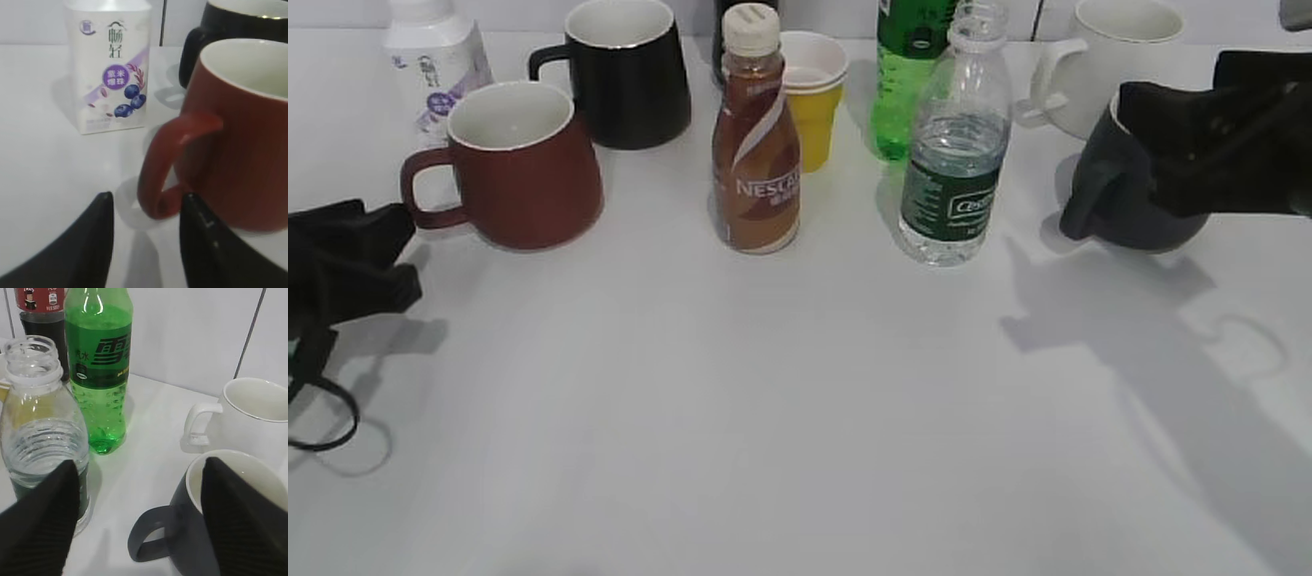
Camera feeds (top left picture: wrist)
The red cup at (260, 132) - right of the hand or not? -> yes
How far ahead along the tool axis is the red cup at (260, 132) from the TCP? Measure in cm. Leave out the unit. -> 1.9
